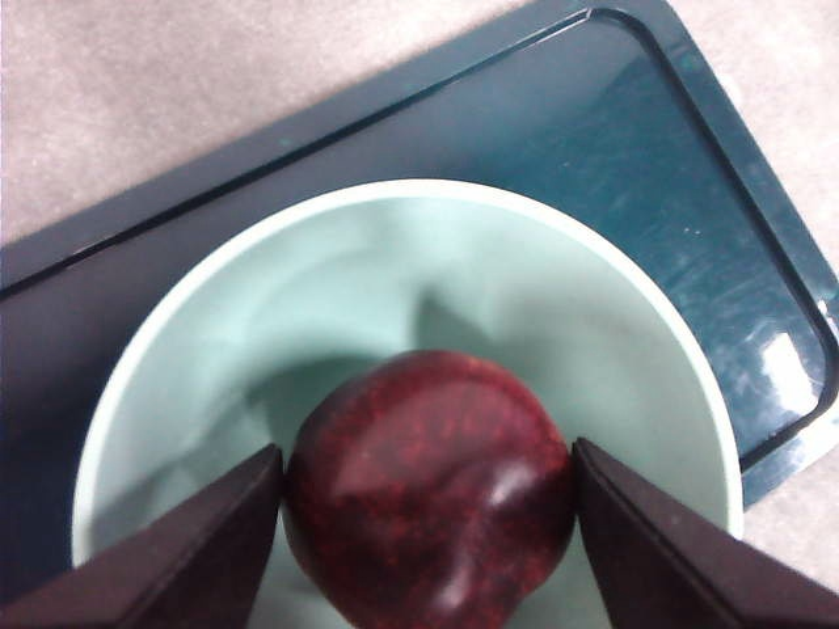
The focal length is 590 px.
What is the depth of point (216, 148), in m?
0.166
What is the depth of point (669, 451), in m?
0.128
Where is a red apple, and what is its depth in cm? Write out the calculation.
Pixel: (429, 507)
Opposite edges: (287, 490), (572, 490)
Size in the image = 572 − 287 = 285 px
Real size ≈ 5.3 cm
Depth = focal length × real size / size in the image = 590 × 5.3 / 285 = 11.0 cm
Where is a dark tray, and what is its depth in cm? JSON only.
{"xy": [590, 110], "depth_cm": 18.7}
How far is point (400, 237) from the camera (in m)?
0.132
